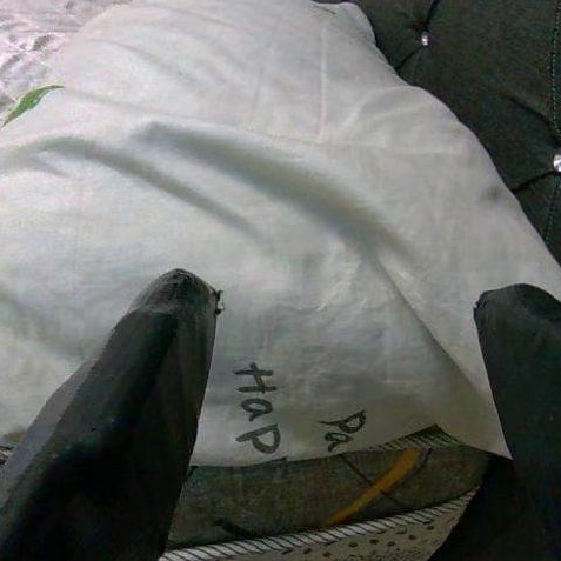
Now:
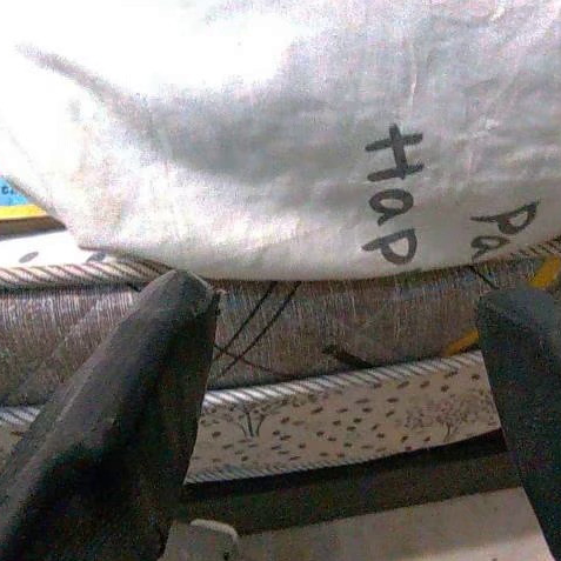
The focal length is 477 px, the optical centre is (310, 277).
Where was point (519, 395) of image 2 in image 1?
on the gripper
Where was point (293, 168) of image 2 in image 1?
hidden
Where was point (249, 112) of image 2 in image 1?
hidden
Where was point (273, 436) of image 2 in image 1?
out of view
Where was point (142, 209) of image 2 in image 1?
hidden
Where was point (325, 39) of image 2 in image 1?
hidden
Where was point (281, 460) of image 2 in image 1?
out of view
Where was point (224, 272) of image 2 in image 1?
hidden
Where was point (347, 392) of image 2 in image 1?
[230, 559]
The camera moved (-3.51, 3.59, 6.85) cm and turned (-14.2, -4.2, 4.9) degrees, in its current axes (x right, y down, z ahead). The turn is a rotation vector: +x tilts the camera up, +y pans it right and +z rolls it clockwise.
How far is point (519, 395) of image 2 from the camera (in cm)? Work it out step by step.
In image 1: it moves with the camera, so can't triangulate
Estimated depth ≈ 8.4 cm
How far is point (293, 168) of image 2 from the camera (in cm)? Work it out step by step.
In image 1: hidden, so can't triangulate
Estimated depth ≈ 15.9 cm
